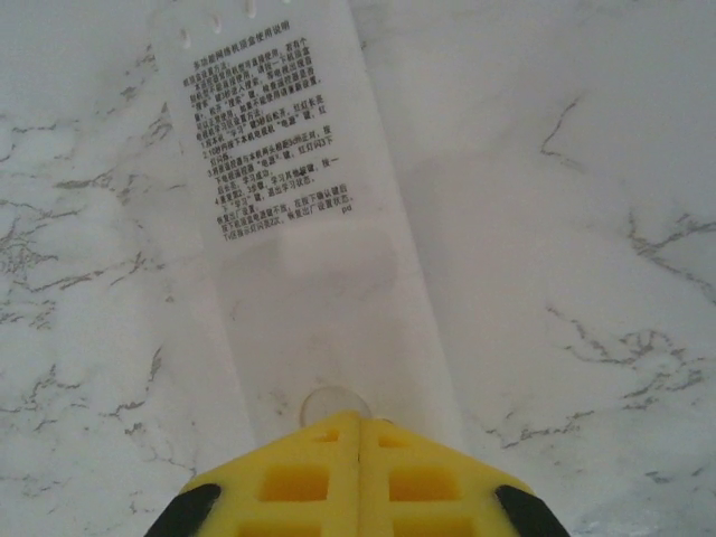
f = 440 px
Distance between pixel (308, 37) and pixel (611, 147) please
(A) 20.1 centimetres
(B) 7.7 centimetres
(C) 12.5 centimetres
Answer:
(B)
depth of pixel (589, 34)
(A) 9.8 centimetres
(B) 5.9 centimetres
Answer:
(A)
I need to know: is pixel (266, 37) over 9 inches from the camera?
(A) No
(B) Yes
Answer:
(A)
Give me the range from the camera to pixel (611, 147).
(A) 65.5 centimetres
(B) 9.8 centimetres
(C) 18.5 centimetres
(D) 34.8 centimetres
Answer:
(B)
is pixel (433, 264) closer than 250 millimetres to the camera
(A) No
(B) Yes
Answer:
(B)
